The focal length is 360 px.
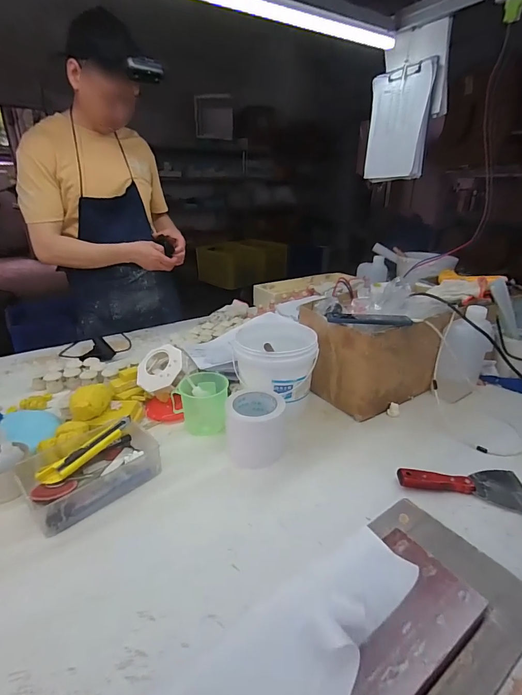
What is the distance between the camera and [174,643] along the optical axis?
0.398 meters

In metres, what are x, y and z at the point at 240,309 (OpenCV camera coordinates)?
(-0.077, -0.139, 1.331)

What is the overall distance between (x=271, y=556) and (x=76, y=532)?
0.286 meters

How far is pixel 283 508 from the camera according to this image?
22.58 inches

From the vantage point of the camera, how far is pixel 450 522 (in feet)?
1.798

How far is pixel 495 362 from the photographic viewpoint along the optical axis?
930mm

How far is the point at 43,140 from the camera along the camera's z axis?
1000mm

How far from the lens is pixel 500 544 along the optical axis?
52.1 cm

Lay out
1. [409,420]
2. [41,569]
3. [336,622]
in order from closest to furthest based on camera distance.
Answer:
[336,622] → [41,569] → [409,420]

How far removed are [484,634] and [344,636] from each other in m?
0.181

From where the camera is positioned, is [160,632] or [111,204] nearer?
[160,632]

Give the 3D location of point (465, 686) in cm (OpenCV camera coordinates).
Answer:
(20.4, 33.8, 36.3)

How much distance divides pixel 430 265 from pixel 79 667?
1447mm

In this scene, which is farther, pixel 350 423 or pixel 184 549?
pixel 350 423

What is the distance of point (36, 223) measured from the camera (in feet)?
3.350

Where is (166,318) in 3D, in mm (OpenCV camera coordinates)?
(-345, -105, 1330)

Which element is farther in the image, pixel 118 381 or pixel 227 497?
pixel 118 381

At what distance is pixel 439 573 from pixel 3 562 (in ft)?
1.831

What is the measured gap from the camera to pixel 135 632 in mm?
408

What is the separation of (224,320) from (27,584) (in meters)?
0.929

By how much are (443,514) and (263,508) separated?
276 millimetres

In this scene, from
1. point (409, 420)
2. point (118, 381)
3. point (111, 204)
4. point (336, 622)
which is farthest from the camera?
point (111, 204)

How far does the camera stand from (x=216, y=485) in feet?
2.038
